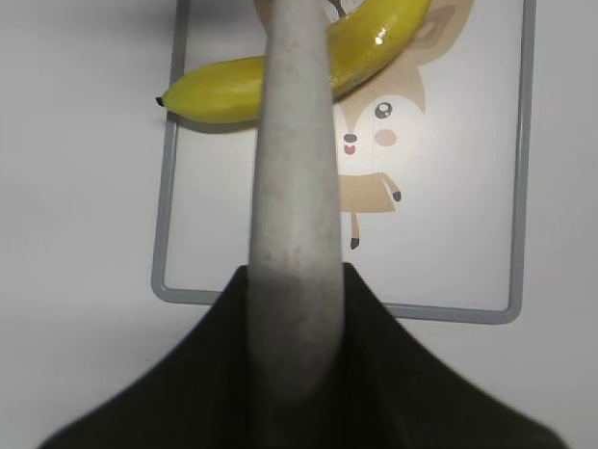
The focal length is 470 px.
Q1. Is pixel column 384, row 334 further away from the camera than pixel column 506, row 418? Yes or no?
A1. yes

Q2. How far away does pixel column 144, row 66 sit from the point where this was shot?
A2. 28.9 cm

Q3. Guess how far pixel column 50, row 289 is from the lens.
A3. 29.0 cm

